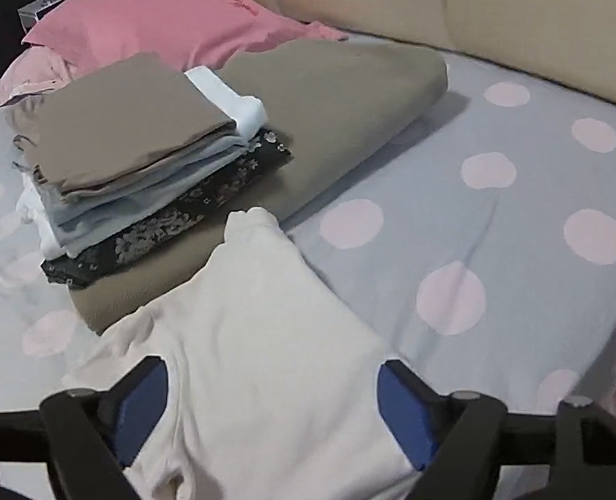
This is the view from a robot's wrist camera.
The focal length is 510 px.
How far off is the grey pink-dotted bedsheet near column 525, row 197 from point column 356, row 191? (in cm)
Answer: Approximately 19.0 cm.
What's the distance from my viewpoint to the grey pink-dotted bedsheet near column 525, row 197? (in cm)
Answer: 51.7 cm from the camera.
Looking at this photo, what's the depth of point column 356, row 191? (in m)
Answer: About 0.578 m from the camera.
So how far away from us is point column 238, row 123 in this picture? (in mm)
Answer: Approximately 520 mm.
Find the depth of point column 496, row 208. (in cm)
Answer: About 51.3 cm.
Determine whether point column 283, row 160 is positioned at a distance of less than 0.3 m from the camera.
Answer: No.
